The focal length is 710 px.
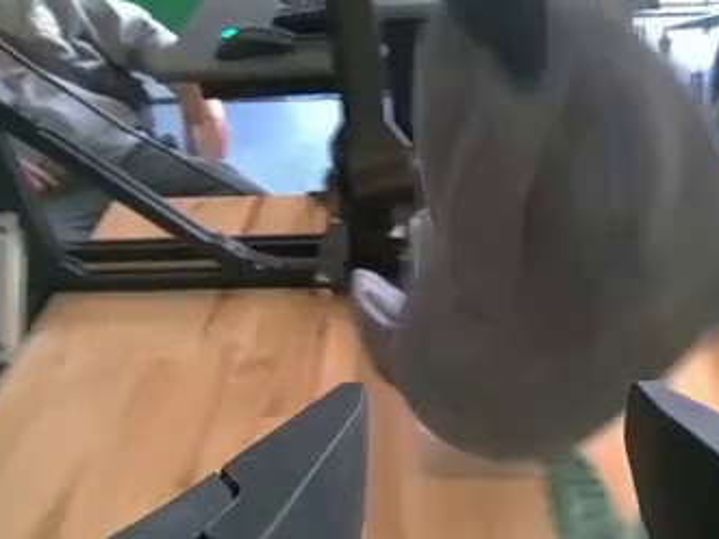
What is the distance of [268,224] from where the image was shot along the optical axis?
2.982 ft

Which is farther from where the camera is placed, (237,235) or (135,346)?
(237,235)

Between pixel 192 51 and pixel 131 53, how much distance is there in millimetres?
576

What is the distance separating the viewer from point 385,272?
772 mm

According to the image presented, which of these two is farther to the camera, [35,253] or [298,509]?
[35,253]

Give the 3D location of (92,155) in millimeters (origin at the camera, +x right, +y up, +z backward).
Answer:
(-269, 115, -752)

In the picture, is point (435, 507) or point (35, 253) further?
point (35, 253)

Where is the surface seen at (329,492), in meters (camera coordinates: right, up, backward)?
(-0.003, -0.025, -0.080)

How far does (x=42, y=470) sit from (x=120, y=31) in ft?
4.580

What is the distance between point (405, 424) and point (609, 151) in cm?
43.7

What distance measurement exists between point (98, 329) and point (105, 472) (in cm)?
19.7

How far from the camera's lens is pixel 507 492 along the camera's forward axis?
0.557 m

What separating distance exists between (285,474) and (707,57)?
3.367 meters

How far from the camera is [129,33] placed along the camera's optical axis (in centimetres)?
178.5

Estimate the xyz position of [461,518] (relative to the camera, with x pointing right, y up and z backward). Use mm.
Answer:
(81, -197, -543)

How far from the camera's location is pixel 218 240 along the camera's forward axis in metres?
0.792

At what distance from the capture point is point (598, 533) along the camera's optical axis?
13.17 inches

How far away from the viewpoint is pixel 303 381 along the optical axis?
0.684 metres

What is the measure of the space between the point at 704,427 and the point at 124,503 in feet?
1.939

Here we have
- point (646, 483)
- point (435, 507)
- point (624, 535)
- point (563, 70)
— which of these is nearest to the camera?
point (646, 483)

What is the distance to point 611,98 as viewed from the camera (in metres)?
0.227

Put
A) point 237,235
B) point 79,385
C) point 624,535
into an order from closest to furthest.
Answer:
1. point 624,535
2. point 79,385
3. point 237,235

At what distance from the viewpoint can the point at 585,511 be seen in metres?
0.338
